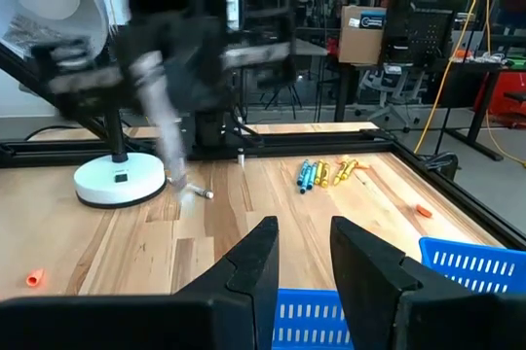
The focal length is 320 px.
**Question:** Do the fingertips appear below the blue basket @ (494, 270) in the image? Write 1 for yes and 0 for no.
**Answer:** 0

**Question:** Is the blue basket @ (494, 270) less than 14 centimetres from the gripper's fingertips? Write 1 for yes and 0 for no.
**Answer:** 0

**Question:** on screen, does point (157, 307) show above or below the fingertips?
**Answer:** below

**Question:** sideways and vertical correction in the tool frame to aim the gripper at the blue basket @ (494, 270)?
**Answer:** 19.7 centimetres right, 13.8 centimetres down

